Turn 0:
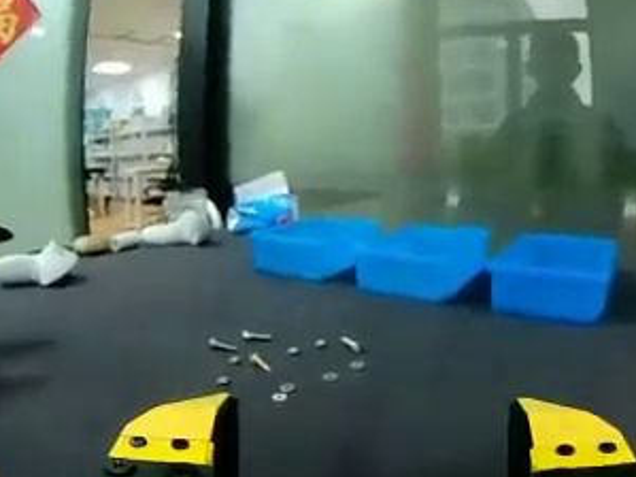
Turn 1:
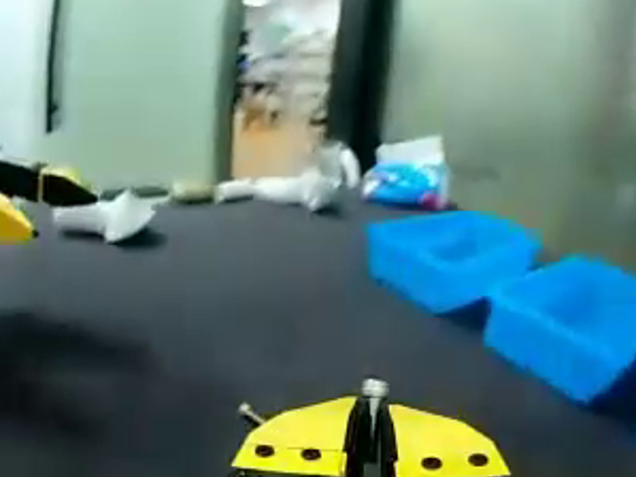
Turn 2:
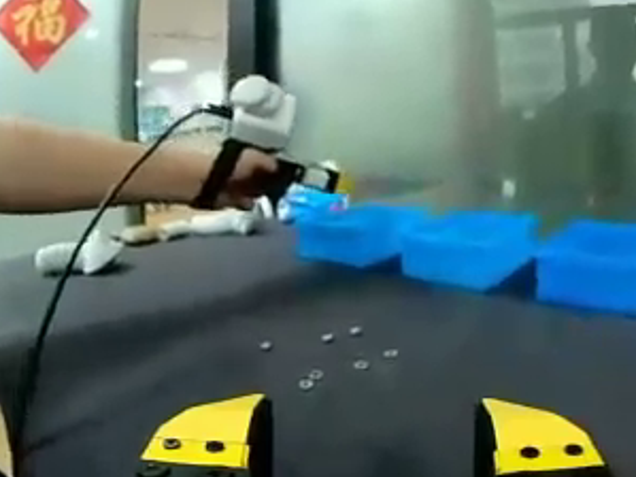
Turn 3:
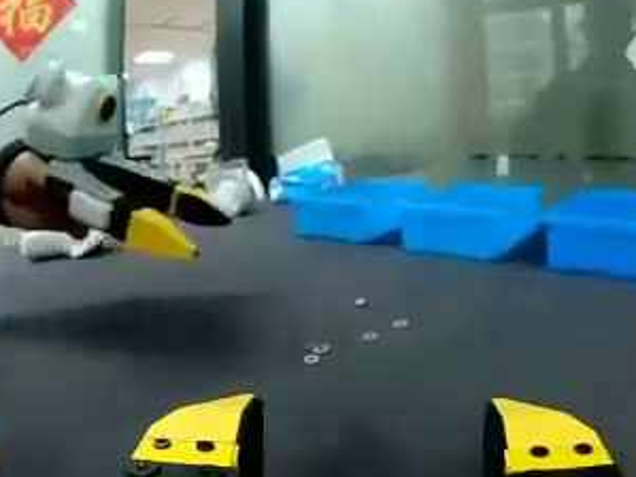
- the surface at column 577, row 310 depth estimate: 27.9 centimetres
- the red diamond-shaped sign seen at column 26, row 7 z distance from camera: 133.2 centimetres
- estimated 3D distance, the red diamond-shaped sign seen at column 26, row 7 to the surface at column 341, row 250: 170.7 centimetres
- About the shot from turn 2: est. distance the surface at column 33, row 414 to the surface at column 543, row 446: 29.5 centimetres
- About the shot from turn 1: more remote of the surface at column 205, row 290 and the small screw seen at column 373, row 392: The surface at column 205, row 290
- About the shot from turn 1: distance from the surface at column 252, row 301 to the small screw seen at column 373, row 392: 29.5 centimetres
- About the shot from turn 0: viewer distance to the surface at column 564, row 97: 58.1 centimetres
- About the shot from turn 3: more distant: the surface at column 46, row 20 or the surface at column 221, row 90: The surface at column 46, row 20
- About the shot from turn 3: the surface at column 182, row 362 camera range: 26.9 centimetres
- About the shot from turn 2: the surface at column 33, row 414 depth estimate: 23.9 centimetres
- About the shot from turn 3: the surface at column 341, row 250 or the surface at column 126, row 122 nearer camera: The surface at column 341, row 250
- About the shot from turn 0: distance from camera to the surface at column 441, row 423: 25.3 centimetres
